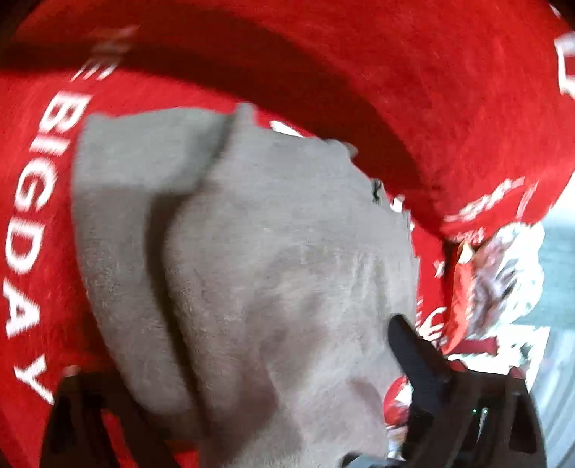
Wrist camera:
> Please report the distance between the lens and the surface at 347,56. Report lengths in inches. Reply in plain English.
Measured from the camera, the surface at 347,56 is 5.1 in away.
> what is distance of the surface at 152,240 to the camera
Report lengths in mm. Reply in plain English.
The z-distance from the camera to the surface at 152,240 is 114 mm.
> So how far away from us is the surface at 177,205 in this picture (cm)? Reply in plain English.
The surface at 177,205 appears at a camera distance of 12.5 cm.
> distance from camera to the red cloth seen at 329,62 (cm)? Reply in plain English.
The range from the camera to the red cloth seen at 329,62 is 13.7 cm.
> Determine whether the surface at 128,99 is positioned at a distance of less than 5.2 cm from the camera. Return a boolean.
False
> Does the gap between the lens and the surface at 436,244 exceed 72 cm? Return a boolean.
False
